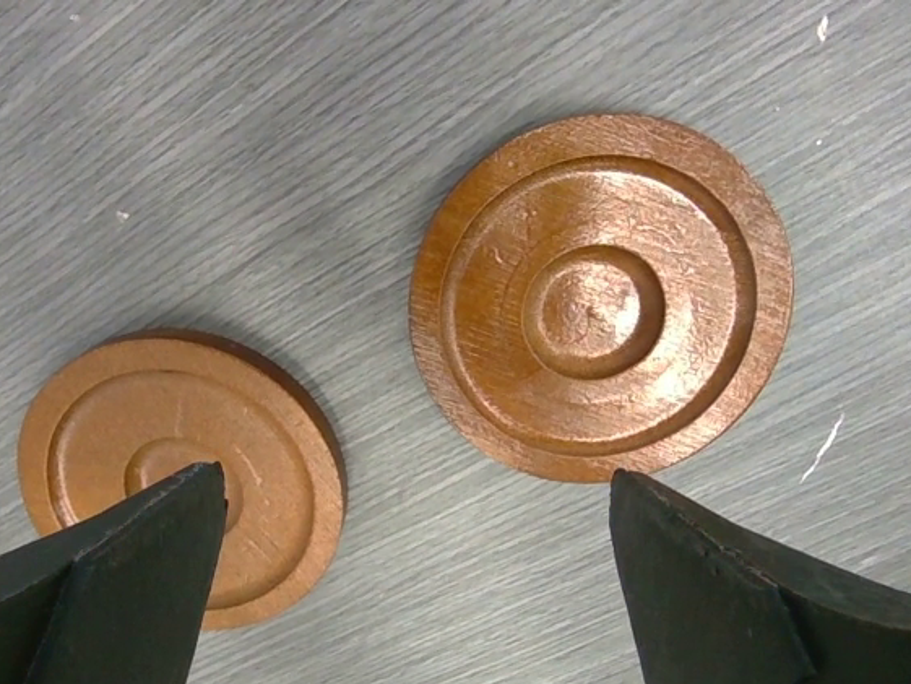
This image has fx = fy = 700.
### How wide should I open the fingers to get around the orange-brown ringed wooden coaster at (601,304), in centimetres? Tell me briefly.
About 11 cm, judging by the image.

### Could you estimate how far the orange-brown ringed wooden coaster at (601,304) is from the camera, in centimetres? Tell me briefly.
That's 21 cm.

